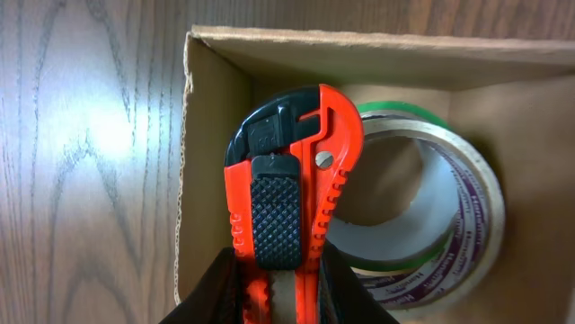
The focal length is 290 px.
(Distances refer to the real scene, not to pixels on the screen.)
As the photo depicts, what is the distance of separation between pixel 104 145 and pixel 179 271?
14.4 centimetres

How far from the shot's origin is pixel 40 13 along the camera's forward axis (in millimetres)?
203

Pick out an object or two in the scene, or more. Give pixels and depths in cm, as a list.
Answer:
- tape roll (467, 243): 14.2 cm
- red cutter (292, 180): 7.9 cm

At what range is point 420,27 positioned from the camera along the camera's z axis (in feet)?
0.60

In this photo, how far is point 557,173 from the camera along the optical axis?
0.358ft

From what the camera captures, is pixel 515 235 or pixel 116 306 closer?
pixel 515 235

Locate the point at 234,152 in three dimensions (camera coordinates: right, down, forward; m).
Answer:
(-0.015, -0.002, 0.084)

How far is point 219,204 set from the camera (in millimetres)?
147

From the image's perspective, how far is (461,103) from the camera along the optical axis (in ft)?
0.58

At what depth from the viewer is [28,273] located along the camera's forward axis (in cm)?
23.5

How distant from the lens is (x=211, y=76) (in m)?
0.12

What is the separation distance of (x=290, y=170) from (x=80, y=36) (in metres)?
0.21

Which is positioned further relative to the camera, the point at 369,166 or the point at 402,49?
the point at 369,166

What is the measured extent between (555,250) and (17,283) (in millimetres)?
353

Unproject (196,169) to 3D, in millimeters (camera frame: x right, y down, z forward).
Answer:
(-36, 4, 118)

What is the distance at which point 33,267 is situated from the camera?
9.22 inches

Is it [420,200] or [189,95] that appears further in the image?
[420,200]

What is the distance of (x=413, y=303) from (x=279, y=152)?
0.364 ft
